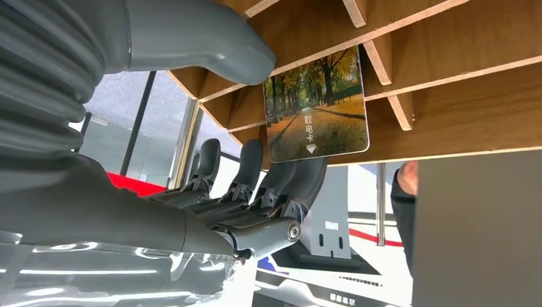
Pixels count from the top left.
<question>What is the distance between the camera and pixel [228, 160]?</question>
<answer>375.5 cm, roughly.</answer>
